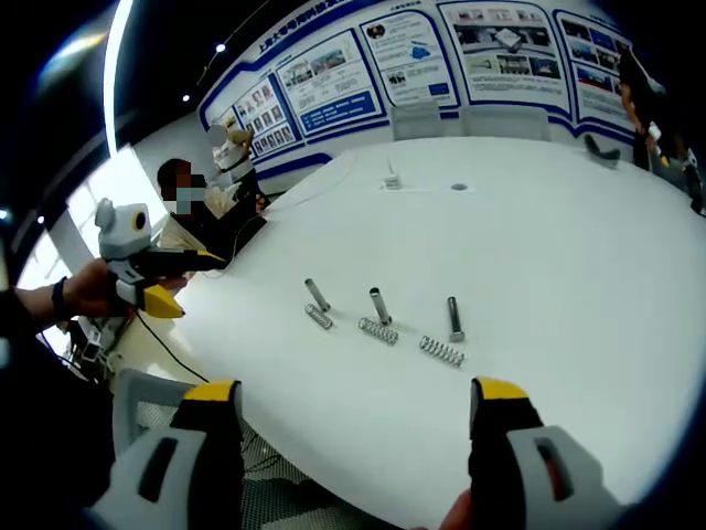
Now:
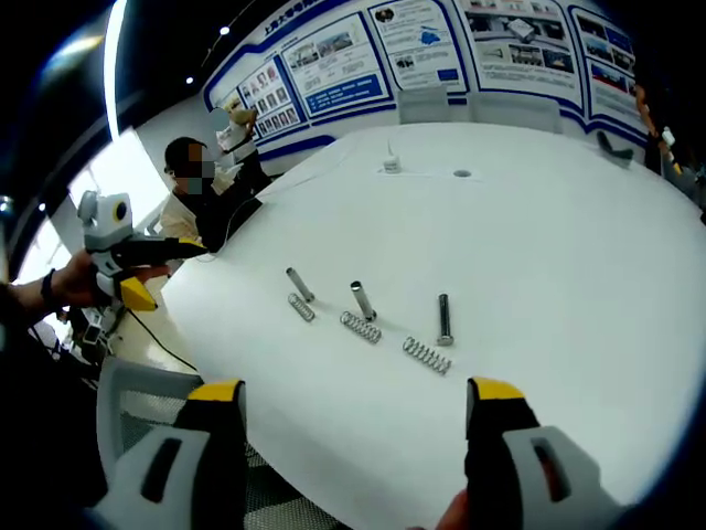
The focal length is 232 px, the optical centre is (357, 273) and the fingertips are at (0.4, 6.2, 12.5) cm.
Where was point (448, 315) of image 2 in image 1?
[457, 314]
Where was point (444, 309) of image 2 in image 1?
[453, 310]
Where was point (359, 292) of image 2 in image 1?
[377, 297]
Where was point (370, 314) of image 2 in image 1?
[385, 318]
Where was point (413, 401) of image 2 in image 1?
[432, 393]
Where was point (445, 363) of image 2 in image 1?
[459, 357]
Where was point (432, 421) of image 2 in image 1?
[449, 415]
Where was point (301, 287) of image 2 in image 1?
[318, 297]
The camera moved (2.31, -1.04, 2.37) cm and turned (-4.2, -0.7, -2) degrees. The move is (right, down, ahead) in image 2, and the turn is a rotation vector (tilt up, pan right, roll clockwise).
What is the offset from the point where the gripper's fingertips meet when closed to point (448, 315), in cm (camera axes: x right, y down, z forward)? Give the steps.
Same point in image 1: (457, 314)
Lens distortion: too large to triangulate
Depth by eye ≈ 22.9 cm
Right of the camera ≈ 9.6 cm
Down from the camera ≈ 4.4 cm
From the fingertips = (right, down, depth) − fingertips = (9.6, 4.4, 22.9) − (0.4, 6.2, 12.5) = (9.2, -1.8, 10.4) cm
Between the fingers? no
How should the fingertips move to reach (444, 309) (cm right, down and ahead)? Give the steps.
Same point in image 1: (453, 310)
Lens distortion: small
Corrected for the turn = (453, 310) rotated by (4.2, 0.7, 2) degrees = (454, 296)
Shift in y = 296 − 309 = -13 px
Pixels from centre = 296 − 273 = 23 px
Depth = (focal length × move down − pixels from centre × move ahead) / shift = (232 × (-1.04) − 23 × 2.37) / (-13) = (-241.28 − 54.51) / (-13) = -295.79 / (-13) = 22.8 cm
Right of the camera ≈ 9.1 cm
Down from the camera ≈ 3.8 cm
From the fingertips = (right, down, depth) − fingertips = (9.1, 3.8, 22.8) − (0.4, 6.2, 12.5) = (8.7, -2.4, 10.3) cm
Between the fingers? no
